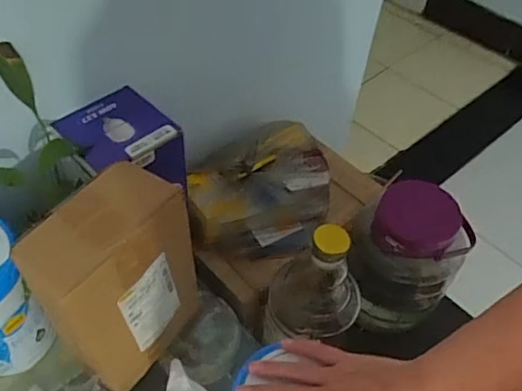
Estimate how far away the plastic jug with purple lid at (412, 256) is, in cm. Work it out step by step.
Endpoints: (407, 179), (407, 330)
Actual size ≈ 25.1 cm
Size in pixels = 330 - 179 = 151 px
Focal length ≈ 520 px
Depth = focal length * actual size / size in pixels = 520 * 25.1 / 151 = 86.4 cm
